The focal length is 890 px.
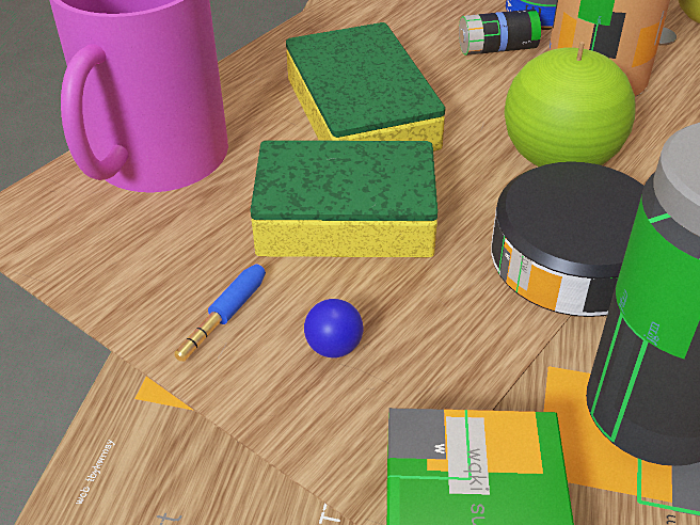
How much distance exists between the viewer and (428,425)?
35.3 centimetres

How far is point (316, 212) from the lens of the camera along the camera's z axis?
0.439 metres

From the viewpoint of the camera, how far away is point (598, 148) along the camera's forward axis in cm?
47.3

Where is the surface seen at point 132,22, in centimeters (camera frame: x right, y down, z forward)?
(-10.4, -11.5, 42.9)

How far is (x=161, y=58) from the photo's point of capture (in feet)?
1.465

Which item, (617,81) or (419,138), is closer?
(617,81)

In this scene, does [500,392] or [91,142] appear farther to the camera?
[91,142]

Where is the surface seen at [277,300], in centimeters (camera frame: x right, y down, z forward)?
(-3.6, 1.9, 44.1)

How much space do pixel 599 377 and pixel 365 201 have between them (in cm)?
14.6

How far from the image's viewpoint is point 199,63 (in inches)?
18.32

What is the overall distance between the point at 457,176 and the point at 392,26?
173 mm

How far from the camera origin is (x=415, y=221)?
44.3cm

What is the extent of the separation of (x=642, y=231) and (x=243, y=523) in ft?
0.625

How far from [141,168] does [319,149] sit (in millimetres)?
100

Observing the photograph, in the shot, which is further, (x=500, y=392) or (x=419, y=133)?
(x=419, y=133)

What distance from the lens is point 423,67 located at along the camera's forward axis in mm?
592

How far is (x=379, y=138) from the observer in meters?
0.504
